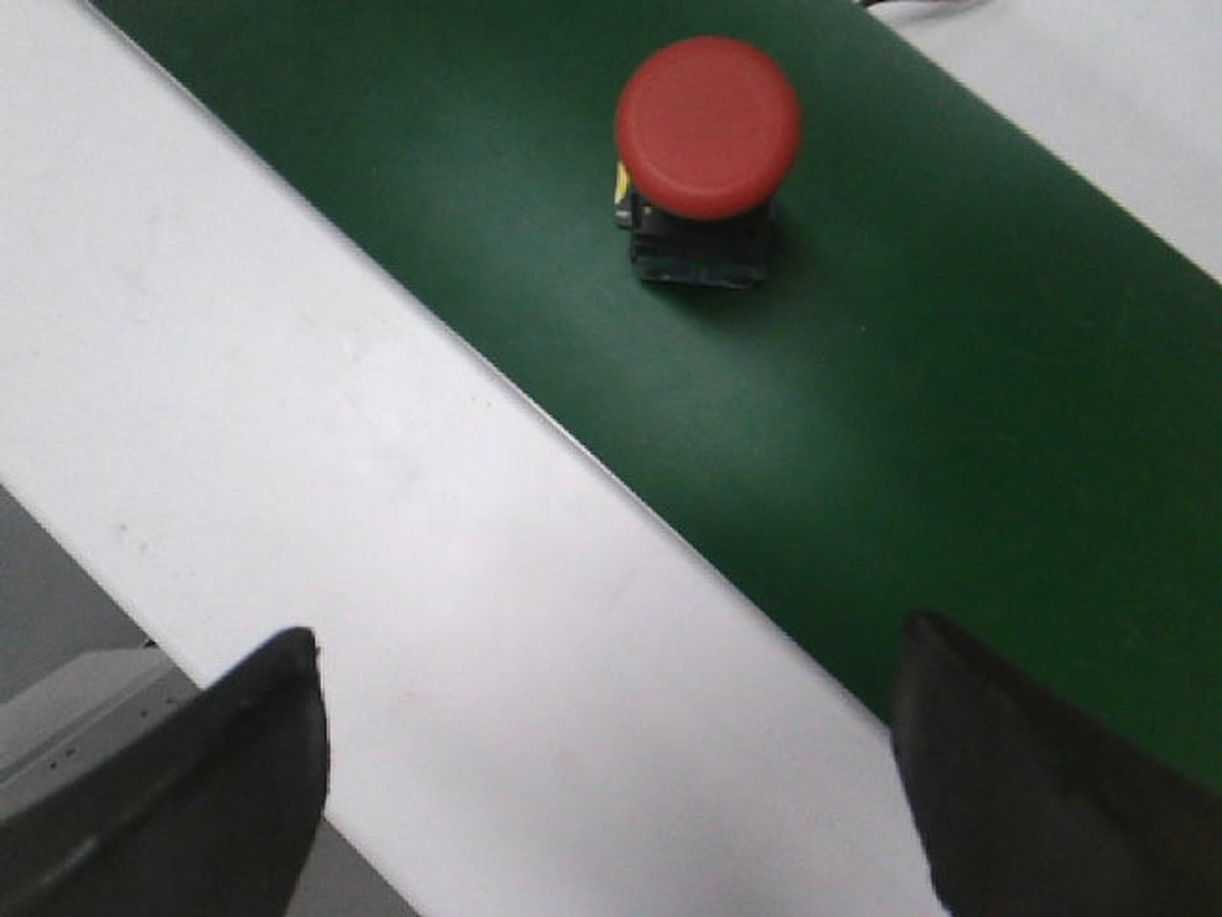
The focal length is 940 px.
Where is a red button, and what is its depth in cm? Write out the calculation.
Pixel: (711, 113)
Endpoints: (617, 127), (799, 127)
Size in the image = 799 − 617 = 182 px
Real size ≈ 3.7 cm
Depth = focal length × real size / size in the image = 940 × 3.7 / 182 = 19.1 cm
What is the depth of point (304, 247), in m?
0.347
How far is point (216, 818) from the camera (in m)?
0.086
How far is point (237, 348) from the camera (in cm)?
34.4
